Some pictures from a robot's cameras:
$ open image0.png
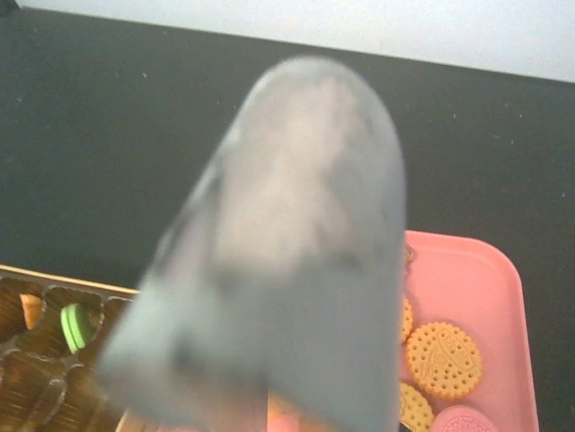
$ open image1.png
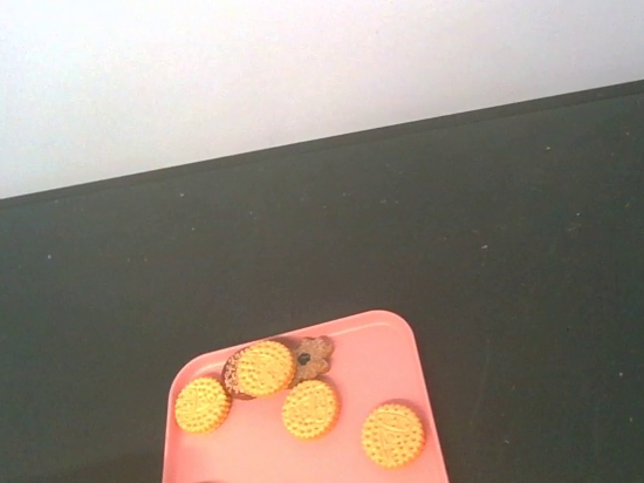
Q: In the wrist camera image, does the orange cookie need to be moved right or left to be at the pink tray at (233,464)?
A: Left.
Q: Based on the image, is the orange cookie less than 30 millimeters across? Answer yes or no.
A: No.
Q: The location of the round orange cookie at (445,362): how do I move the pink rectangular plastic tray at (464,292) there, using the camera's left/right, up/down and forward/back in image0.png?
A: Left 27 millimeters / down 37 millimeters / back 37 millimeters.
